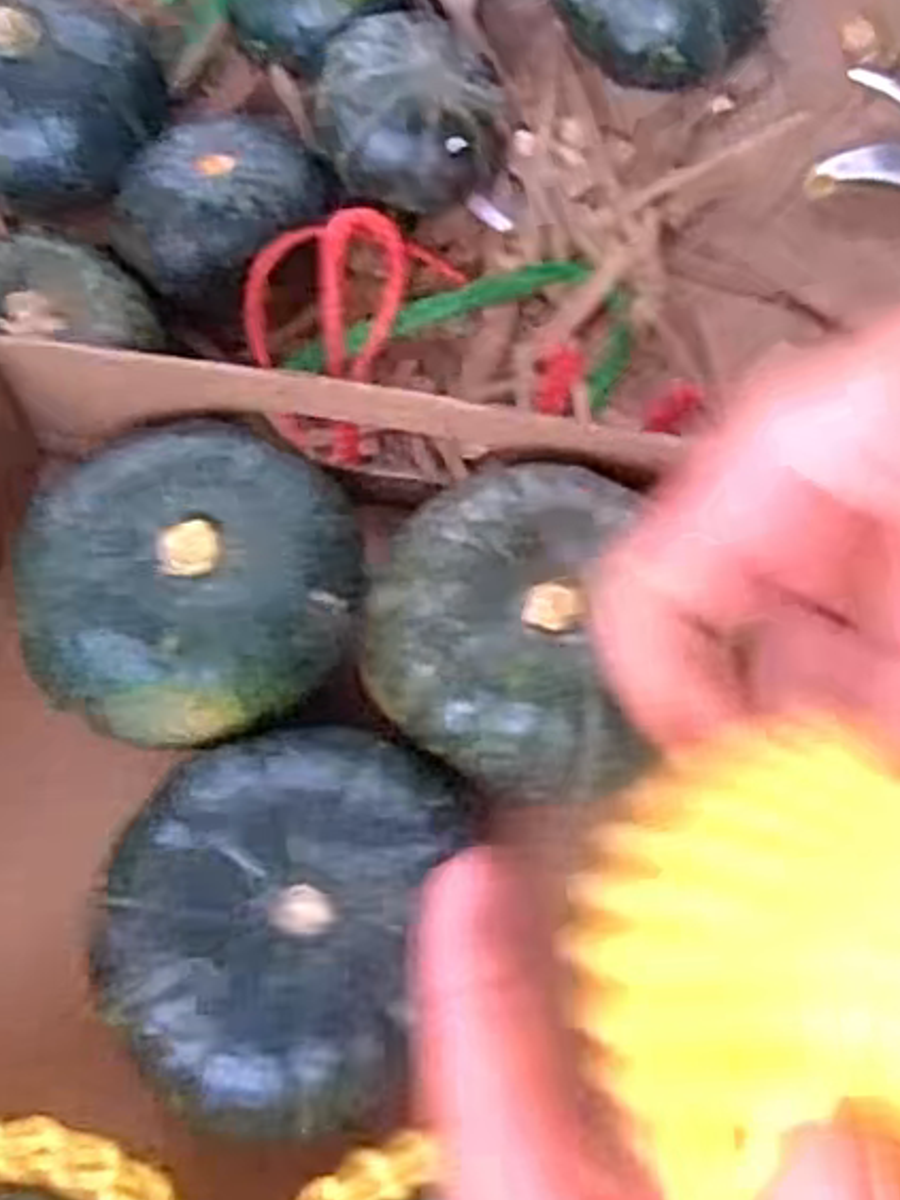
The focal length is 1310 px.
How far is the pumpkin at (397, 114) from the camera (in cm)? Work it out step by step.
Opposite edges: (410, 11), (410, 217)
Actual size ≈ 7.7 cm
Size in pixels = 217 − 11 = 206 px
Depth = focal length × actual size / size in pixels = 1310 × 7.7 / 206 = 49.0 cm
